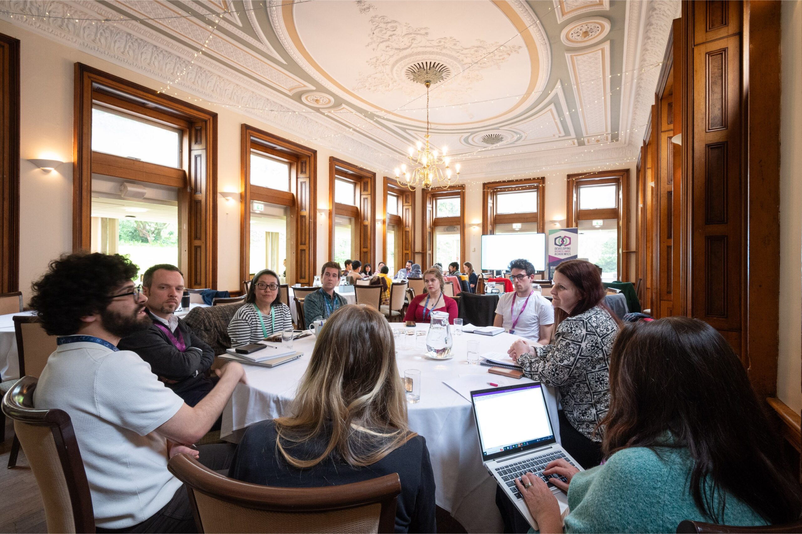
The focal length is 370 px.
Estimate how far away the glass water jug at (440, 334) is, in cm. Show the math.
Opposite edges: (439, 310), (439, 358)
True span ≈ 26.1 cm
Apparent span = 358 - 310 = 48 px
Distance from the camera = focal length × true span / apparent span = 370 × 26.1 / 48 = 201.2 cm
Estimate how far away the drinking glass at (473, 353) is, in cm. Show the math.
Opposite edges: (472, 340), (473, 364)
True span ≈ 12.4 cm
Apparent span = √((473 - 472)² + (364 - 340)²) = 24 px
Distance from the camera = focal length × true span / apparent span = 370 × 12.4 / 24 = 191.2 cm
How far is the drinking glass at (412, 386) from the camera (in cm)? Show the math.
Opposite edges: (412, 369), (411, 403)
True span ≈ 13.7 cm
Apparent span = √((412 - 411)² + (403 - 369)²) = 34 px
Distance from the camera = focal length × true span / apparent span = 370 × 13.7 / 34 = 149.1 cm
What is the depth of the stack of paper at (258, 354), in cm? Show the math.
Opposite edges: (226, 350), (296, 351)
True span ≈ 38.0 cm
Apparent span = √((296 - 226)² + (351 - 350)²) = 70 px
Distance from the camera = focal length × true span / apparent span = 370 × 38.0 / 70 = 200.9 cm
